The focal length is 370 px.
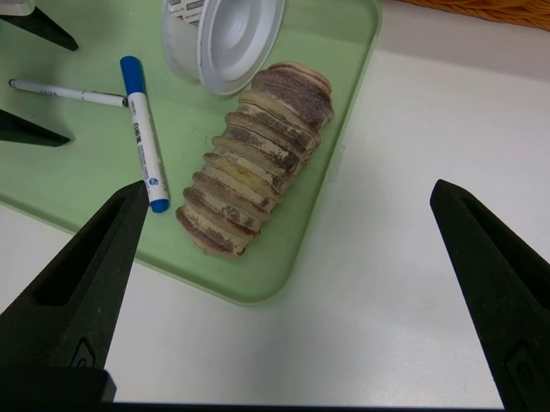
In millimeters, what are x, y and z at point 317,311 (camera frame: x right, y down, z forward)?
(30, 76, 270)

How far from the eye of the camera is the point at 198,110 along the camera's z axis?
12.51 inches

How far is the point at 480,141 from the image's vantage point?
277 mm

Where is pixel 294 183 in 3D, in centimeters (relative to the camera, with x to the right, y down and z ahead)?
(1.4, -1.7, 29.0)

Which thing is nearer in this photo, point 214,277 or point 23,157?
point 214,277

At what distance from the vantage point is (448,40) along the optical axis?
0.972ft

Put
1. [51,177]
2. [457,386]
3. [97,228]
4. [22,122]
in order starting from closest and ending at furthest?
[97,228] → [457,386] → [22,122] → [51,177]

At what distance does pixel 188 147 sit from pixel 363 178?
0.145m

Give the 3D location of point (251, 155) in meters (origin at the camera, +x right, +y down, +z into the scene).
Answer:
(-0.016, -0.034, 0.256)

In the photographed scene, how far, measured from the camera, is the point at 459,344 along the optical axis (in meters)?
0.251

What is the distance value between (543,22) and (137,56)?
1.075ft

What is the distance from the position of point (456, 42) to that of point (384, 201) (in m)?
0.139

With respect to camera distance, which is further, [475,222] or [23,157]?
[23,157]

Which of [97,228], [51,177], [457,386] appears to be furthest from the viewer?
[51,177]

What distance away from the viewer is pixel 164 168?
1.025 ft

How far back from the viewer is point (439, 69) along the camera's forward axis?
293 millimetres

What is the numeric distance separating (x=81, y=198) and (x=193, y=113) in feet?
0.409

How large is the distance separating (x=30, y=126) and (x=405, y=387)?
34.2 cm

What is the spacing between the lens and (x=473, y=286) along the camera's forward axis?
0.096 metres

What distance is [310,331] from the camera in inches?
10.56

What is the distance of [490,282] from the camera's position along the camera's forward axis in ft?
0.290

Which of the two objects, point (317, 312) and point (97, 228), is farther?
point (317, 312)

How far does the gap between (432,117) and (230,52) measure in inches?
6.31
